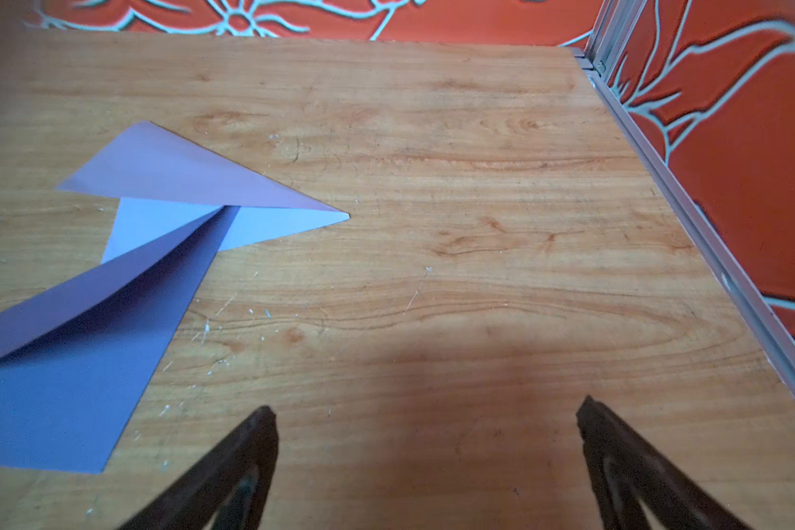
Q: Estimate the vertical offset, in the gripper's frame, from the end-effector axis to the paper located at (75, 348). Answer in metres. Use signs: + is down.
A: 0.028
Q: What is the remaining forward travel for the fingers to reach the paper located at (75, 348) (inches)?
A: 2.2
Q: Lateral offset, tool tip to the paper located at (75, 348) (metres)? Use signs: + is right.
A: -0.178
